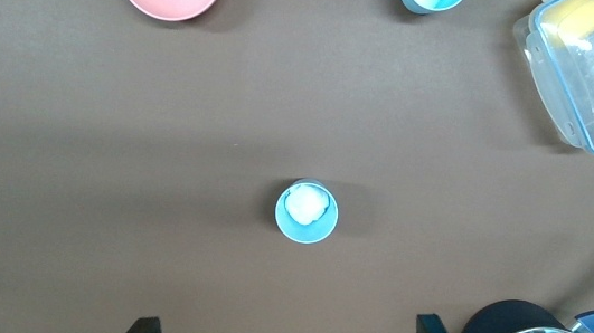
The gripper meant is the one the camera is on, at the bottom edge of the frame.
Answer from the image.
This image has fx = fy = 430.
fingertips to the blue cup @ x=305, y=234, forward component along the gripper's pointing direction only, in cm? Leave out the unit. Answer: 41.8
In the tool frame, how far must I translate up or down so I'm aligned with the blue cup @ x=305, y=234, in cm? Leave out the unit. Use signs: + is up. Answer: -8.5
